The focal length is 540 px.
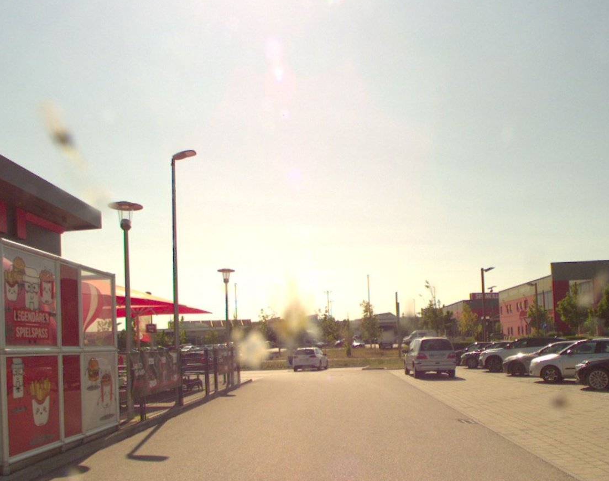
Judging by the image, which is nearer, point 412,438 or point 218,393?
point 412,438

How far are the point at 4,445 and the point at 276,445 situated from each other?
135 inches

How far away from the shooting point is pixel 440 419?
9919mm

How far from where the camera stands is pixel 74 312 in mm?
7482

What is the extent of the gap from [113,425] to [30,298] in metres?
2.81

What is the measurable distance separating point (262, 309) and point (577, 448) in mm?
37351

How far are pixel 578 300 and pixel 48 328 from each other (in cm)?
7349

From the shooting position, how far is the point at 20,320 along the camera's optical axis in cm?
667

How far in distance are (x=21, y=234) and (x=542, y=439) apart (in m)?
16.8

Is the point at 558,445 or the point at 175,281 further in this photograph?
the point at 175,281

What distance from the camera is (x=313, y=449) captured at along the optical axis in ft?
23.5

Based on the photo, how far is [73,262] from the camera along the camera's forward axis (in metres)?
7.64

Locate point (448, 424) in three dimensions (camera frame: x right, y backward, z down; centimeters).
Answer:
(263, -930, 329)

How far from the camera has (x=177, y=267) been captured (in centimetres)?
1294

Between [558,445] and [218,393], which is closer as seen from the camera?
[558,445]

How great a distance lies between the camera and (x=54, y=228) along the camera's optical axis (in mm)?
20147

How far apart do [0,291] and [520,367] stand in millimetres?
19804

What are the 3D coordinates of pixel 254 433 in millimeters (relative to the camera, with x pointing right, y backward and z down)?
(-838, -8481, 3131)

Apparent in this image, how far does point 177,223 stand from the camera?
43.6 feet

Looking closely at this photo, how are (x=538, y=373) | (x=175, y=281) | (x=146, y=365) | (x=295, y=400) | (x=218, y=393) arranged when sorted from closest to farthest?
1. (x=146, y=365)
2. (x=175, y=281)
3. (x=295, y=400)
4. (x=218, y=393)
5. (x=538, y=373)

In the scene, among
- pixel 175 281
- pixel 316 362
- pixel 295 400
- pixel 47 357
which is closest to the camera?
pixel 47 357

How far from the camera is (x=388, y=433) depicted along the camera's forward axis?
8424 millimetres

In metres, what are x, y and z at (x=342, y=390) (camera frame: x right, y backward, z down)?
(1.19, -16.48, 4.67)
